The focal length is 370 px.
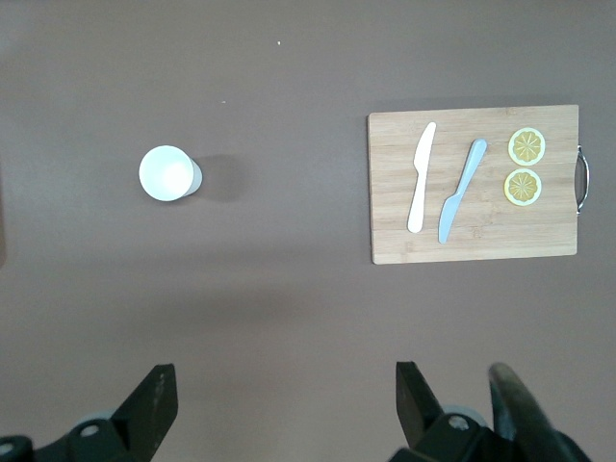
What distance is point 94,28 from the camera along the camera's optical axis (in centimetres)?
58.1

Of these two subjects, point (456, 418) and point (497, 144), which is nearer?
point (456, 418)

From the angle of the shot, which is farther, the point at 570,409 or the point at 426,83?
the point at 570,409

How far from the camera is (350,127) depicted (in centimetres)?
59.2

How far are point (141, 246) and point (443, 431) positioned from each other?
0.596 metres

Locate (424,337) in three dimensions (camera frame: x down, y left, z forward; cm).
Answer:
(17.4, -19.0, 61.8)

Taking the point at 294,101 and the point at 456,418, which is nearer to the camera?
the point at 456,418

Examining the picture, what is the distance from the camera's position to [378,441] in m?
0.633

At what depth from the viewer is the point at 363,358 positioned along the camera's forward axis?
0.621 meters

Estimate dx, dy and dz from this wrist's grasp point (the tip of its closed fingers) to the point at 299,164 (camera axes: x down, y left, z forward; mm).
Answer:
(-169, 6, 433)

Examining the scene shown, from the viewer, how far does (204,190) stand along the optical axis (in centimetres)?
60.1

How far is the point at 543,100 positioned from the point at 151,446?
2.258 ft

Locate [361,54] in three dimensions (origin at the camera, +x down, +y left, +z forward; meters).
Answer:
(-0.280, -0.080, 0.583)

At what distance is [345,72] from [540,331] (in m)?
0.533

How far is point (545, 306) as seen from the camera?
2.012ft

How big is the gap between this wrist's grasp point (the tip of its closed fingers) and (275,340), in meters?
0.473

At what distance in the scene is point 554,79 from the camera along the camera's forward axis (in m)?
0.585

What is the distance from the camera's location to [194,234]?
23.87 inches

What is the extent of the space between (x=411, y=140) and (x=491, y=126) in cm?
12.8

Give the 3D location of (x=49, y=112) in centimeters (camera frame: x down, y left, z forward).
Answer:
(-19.3, 41.8, 59.1)

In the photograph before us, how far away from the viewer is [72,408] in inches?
24.80

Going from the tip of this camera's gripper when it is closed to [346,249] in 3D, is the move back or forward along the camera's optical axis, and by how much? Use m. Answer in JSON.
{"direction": "forward", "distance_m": 0.443}

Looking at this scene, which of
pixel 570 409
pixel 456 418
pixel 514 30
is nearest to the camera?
pixel 456 418

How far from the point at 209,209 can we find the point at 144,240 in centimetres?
11.8

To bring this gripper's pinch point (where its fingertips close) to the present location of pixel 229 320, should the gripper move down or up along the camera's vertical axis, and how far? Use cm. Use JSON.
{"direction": "down", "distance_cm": 8.5}

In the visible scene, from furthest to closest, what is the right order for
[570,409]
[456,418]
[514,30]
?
[570,409] → [514,30] → [456,418]

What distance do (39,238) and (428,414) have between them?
0.692m
